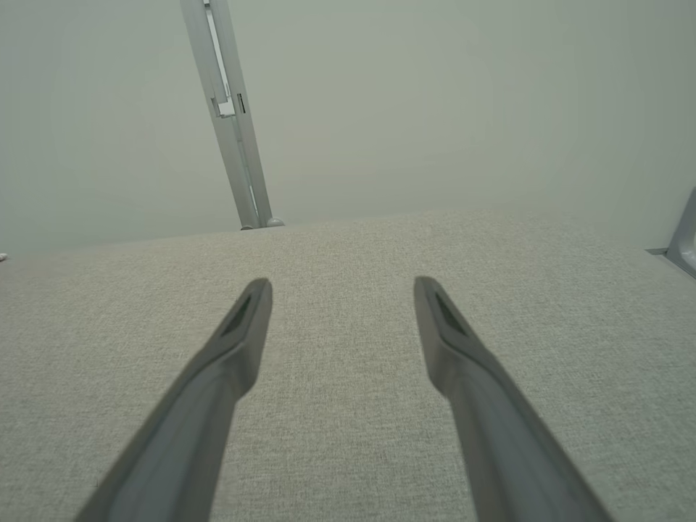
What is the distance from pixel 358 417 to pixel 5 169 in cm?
82.7

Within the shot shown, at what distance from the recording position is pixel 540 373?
0.238 m

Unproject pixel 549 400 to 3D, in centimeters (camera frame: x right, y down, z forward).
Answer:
(12.3, 8.5, 22.2)

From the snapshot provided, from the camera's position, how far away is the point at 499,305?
29.5 cm

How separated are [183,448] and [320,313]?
0.233 metres

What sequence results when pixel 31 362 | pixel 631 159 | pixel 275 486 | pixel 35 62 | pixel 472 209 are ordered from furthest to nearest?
1. pixel 631 159
2. pixel 35 62
3. pixel 472 209
4. pixel 31 362
5. pixel 275 486

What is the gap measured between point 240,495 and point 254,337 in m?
0.146

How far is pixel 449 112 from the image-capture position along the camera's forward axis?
0.655 metres

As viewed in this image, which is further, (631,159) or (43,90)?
(631,159)

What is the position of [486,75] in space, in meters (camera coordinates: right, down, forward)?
(0.241, -0.323, 0.627)

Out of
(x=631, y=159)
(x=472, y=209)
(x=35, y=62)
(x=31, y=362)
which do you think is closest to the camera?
(x=31, y=362)

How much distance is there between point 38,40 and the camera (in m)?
0.526

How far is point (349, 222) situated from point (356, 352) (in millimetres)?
220

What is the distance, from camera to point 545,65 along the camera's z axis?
627 millimetres

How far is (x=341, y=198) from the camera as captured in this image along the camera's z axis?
732 millimetres

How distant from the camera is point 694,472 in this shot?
0.605ft

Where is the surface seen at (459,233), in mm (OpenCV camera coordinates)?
(123, -31, 403)

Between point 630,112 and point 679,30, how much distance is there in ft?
0.479

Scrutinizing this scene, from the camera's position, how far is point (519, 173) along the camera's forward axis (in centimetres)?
73.6

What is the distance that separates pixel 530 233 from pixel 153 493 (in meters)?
0.418

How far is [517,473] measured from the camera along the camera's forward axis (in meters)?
0.059

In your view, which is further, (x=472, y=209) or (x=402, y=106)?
(x=402, y=106)

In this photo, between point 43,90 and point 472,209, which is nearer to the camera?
point 472,209
